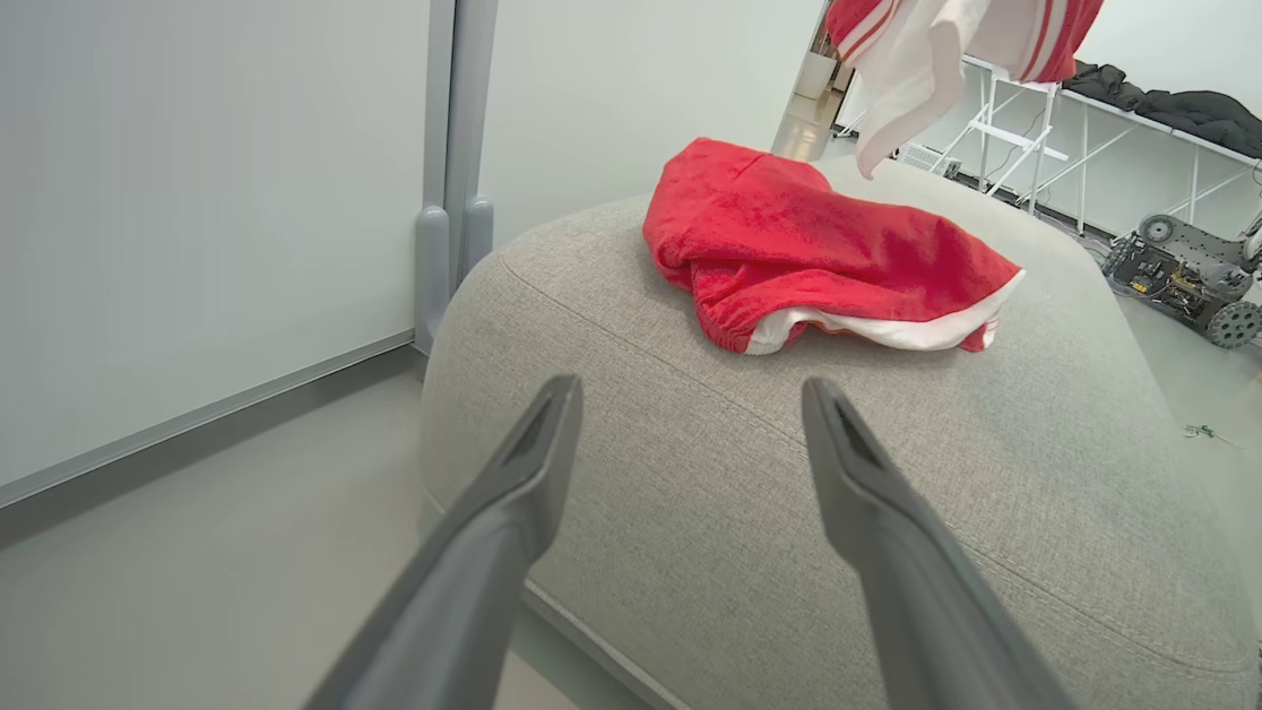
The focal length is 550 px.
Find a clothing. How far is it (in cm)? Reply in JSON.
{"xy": [792, 258], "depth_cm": 31.3}
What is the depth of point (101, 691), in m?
0.361
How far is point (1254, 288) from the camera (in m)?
2.028
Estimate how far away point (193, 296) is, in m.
0.446
